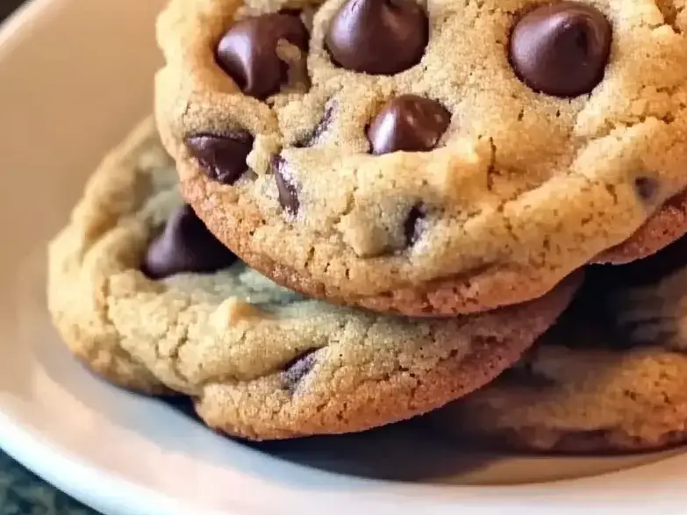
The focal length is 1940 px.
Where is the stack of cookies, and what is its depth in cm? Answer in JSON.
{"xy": [476, 157], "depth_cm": 24.5}
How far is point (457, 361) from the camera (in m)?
0.25
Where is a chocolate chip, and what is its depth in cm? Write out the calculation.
Location: (561, 47)
Opposite edges: (511, 60), (611, 35)
Size in the image = sqrt((611 - 511)**2 + (60 - 35)**2) = 103 px
True size ~ 1.4 cm
Depth = focal length * true size / size in the image = 1940 * 1.4 / 103 = 26.4 cm
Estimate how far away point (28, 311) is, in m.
0.29
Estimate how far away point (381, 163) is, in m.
0.25
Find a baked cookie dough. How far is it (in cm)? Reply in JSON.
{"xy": [448, 58], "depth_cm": 25.8}
